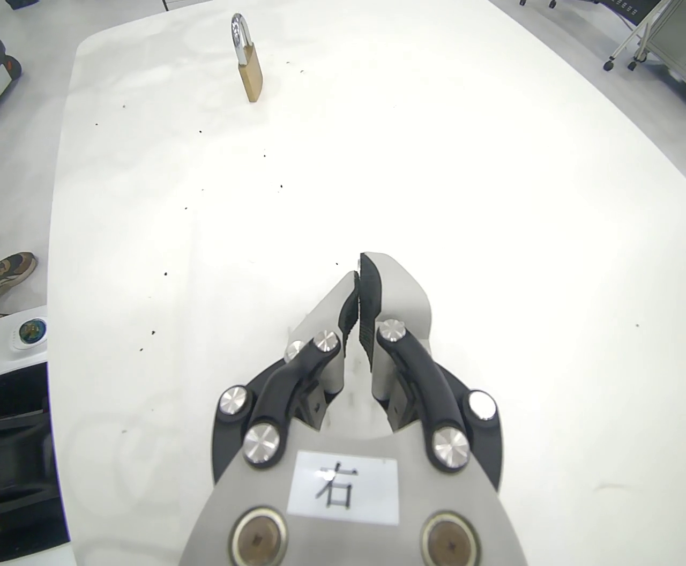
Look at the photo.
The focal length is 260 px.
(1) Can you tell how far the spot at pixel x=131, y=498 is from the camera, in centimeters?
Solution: 12.2
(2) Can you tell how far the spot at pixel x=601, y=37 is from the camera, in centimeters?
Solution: 200.5
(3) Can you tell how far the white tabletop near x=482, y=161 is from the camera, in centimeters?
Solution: 22.9
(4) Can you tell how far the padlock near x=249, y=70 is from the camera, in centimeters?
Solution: 22.5
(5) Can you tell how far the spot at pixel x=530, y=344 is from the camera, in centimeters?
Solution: 16.5
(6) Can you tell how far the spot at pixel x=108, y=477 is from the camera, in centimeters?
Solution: 12.6
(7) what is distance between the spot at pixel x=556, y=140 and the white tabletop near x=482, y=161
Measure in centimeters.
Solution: 9.1
